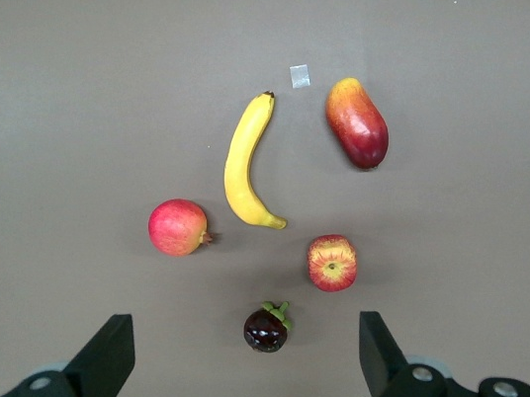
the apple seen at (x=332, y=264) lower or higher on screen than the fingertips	higher
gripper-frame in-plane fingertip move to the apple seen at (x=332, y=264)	right: 9 cm, then down: 8 cm
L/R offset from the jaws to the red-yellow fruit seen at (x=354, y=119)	right: 11 cm
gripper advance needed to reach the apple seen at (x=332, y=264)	32 cm
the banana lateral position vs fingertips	left: 3 cm
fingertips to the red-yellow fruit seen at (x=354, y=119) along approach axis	33 cm
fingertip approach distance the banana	36 cm
